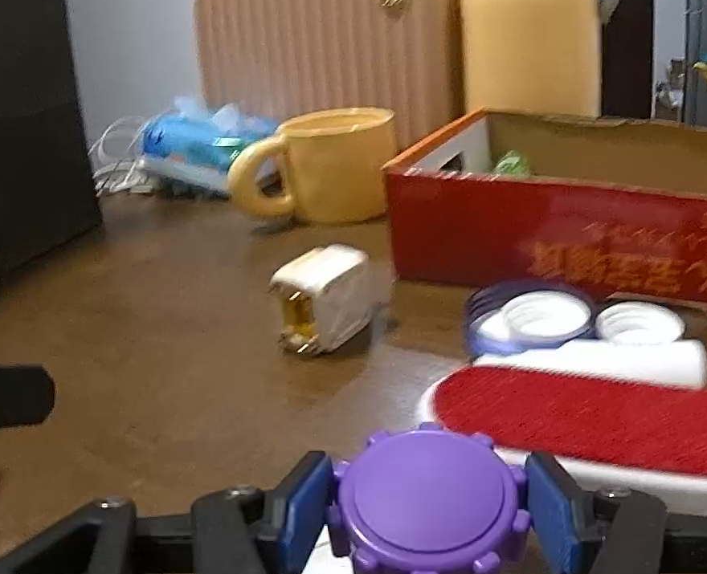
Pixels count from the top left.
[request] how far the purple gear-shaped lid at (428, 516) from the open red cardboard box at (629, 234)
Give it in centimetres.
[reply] I'd say 23 cm.
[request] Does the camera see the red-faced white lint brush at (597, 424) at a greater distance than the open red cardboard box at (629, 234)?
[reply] Nope.
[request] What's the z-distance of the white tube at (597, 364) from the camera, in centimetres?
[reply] Roughly 22 cm.
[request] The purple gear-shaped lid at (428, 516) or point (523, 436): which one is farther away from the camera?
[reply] Point (523, 436) is deeper.
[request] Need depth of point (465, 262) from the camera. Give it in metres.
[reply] That's 0.34 m.
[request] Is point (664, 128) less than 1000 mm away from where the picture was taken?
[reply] Yep.
